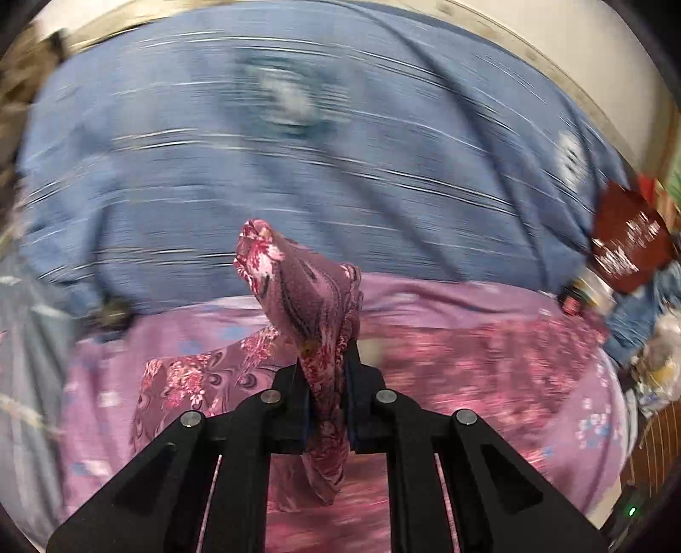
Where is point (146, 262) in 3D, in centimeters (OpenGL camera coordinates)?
(-24.5, 2.1, -29.4)

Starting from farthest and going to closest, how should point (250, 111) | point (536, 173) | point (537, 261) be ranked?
point (537, 261), point (536, 173), point (250, 111)

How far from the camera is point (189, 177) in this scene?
257mm

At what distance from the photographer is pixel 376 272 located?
0.345 m

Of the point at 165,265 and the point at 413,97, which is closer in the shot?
the point at 413,97

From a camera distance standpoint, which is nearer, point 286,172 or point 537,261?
point 286,172

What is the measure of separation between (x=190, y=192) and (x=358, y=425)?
296 mm

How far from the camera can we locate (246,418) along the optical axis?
0.214 feet

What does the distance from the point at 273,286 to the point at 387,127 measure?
27.9 cm

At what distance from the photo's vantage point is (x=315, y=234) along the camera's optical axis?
312 millimetres

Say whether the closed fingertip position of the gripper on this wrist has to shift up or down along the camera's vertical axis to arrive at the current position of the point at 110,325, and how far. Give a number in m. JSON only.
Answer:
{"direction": "down", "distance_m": 0.039}

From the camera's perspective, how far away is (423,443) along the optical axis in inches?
2.18

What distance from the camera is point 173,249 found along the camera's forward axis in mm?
293

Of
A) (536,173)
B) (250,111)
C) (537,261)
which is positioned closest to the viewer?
(250,111)

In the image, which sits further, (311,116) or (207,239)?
(207,239)

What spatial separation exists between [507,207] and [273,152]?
13.35 inches

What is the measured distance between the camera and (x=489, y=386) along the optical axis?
29.3cm

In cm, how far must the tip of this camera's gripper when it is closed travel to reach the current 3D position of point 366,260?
21.9

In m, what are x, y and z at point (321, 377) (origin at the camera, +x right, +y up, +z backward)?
(-0.002, -0.034, -0.084)

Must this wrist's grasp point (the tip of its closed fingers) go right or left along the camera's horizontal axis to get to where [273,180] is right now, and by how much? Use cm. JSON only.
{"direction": "left", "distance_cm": 6.0}

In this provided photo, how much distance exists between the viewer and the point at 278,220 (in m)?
0.298

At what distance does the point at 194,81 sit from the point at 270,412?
334mm

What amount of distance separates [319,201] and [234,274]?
5.47 inches

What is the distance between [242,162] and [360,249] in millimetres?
178

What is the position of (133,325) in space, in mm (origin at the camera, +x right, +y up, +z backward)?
(-305, -75, -327)

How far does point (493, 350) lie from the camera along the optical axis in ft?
1.072

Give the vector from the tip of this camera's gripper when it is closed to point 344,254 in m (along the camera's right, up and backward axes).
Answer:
(0.022, 0.065, -0.197)
